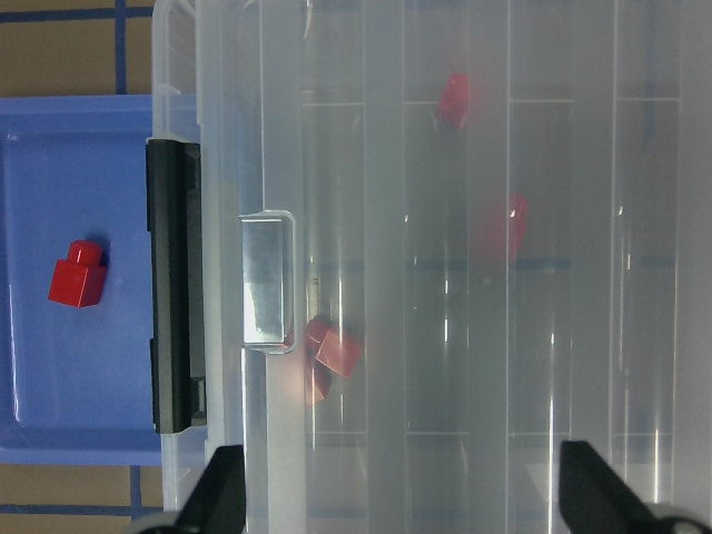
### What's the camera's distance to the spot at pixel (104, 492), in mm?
492mm

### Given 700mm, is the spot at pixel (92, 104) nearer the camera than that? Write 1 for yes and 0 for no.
1

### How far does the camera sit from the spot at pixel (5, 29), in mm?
471mm

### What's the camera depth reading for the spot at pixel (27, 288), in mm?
481mm

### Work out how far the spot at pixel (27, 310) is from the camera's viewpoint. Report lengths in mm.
482mm

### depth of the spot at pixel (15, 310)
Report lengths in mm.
483mm

